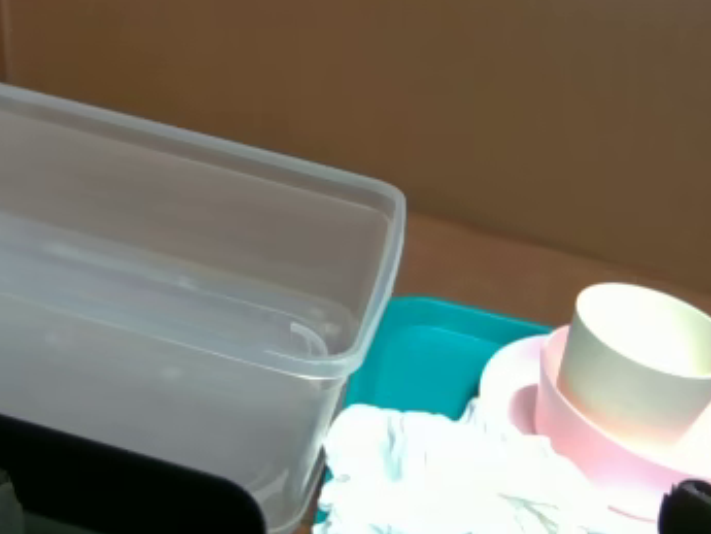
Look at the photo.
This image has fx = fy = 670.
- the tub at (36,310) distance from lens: 26cm
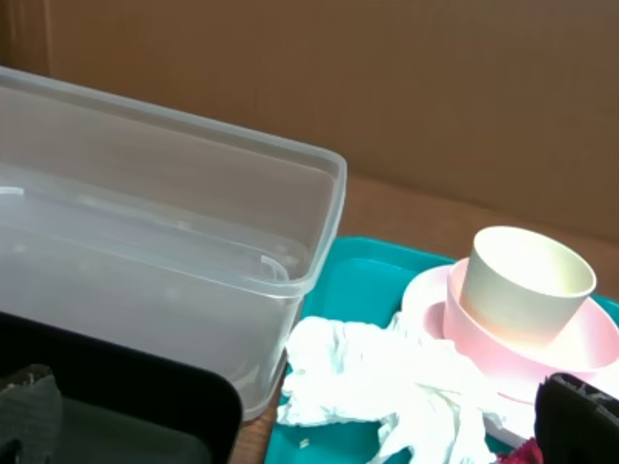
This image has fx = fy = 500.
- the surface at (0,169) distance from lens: 45cm
